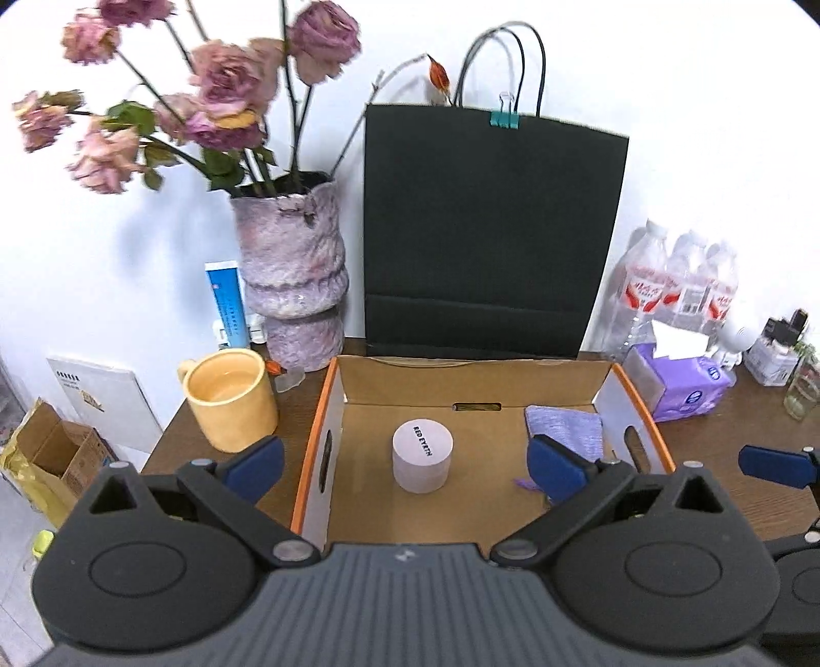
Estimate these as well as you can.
Moving the yellow mug at (231, 400) the greatest distance sideways to touch a side border, which border, right or left, would it touch?
(1) left
(2) right
2
A person stands across from the camera looking straight at it. To that person, is the pale pink cylinder at (422, 455) on the right or left side of the yellow mug at (231, 400)?
(1) left
(2) right
1
